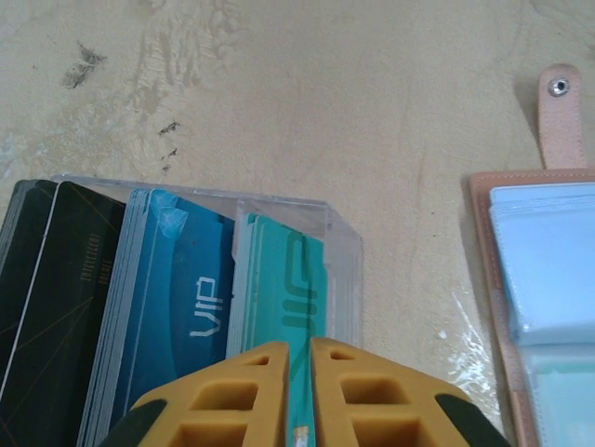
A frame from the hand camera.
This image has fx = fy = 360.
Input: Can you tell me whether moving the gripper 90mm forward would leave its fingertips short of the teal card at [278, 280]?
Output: no
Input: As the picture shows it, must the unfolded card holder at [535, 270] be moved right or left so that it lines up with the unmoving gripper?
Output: left
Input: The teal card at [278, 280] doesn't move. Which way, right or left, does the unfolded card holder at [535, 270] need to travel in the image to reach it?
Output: left
